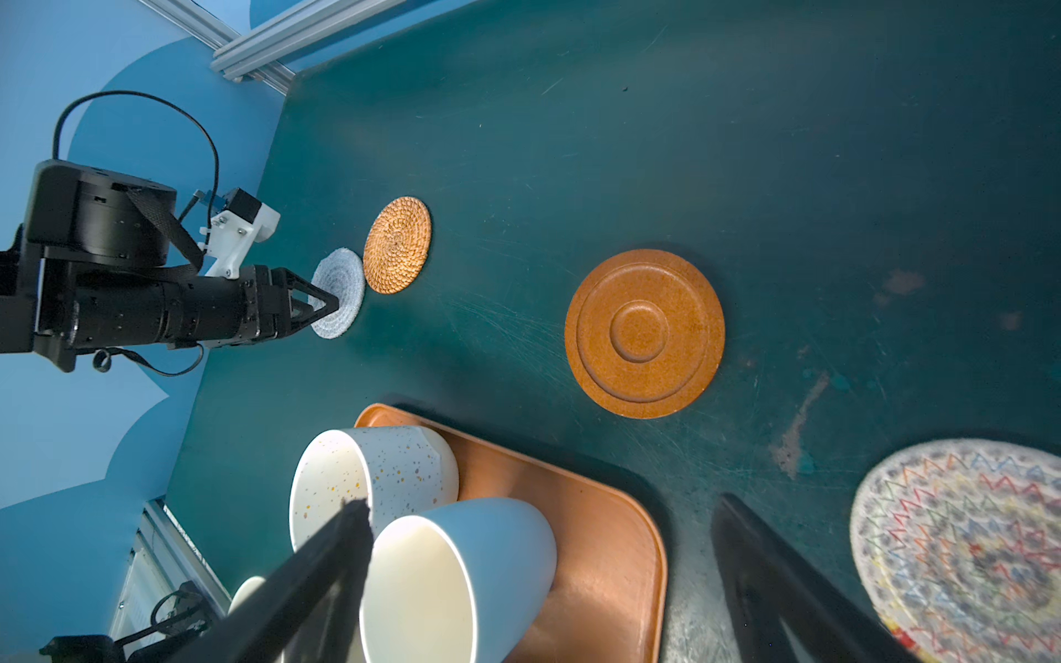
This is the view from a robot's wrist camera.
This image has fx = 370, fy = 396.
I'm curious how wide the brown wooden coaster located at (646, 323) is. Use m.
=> 0.107 m, roughly.
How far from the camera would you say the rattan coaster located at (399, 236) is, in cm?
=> Its depth is about 41.9 cm.
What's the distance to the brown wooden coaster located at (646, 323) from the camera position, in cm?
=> Its depth is about 25.9 cm.
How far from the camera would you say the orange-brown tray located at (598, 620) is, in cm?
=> It's 23.8 cm away.
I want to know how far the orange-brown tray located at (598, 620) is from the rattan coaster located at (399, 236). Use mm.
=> Best guess: 372 mm.
